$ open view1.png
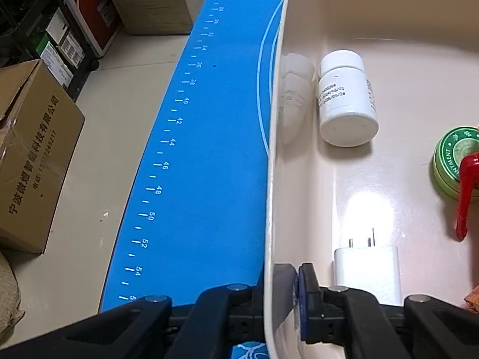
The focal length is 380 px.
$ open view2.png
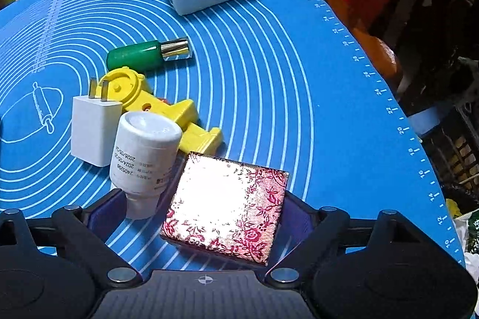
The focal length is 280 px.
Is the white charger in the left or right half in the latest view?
Left

